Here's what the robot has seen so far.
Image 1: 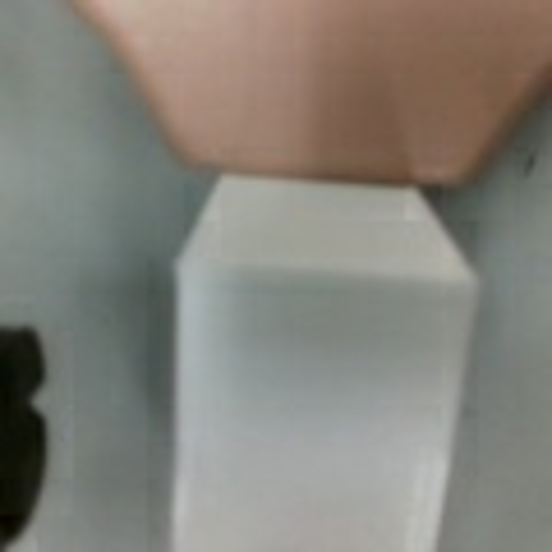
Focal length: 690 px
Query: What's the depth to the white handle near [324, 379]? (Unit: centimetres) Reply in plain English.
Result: I'd estimate 4.5 centimeters.
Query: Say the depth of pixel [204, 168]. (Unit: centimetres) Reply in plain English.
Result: About 6.8 centimeters from the camera.
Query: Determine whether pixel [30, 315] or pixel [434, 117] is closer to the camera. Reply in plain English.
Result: Pixel [434, 117] is closer.
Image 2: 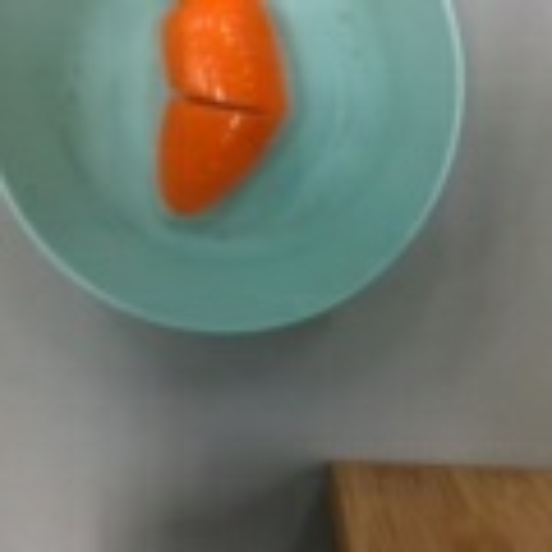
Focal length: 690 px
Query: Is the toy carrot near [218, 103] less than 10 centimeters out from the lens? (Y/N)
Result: N
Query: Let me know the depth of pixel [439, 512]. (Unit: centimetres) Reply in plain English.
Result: The depth is 25.2 centimeters.
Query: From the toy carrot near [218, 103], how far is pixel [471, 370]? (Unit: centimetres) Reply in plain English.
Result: Straight line: 13.9 centimeters.
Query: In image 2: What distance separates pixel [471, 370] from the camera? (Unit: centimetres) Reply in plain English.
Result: About 26.8 centimeters from the camera.
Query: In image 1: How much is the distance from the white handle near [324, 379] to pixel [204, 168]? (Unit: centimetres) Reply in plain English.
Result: The distance is about 3.1 centimeters.
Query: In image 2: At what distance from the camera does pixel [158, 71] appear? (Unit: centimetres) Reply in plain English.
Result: Pixel [158, 71] sits about 22.5 centimeters away.
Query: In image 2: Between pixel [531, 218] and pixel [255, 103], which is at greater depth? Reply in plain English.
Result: Pixel [531, 218] is farther.
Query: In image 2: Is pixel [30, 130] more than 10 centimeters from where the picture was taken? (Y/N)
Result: Y
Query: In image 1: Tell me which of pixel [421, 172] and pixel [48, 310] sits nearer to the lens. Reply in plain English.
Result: pixel [421, 172]
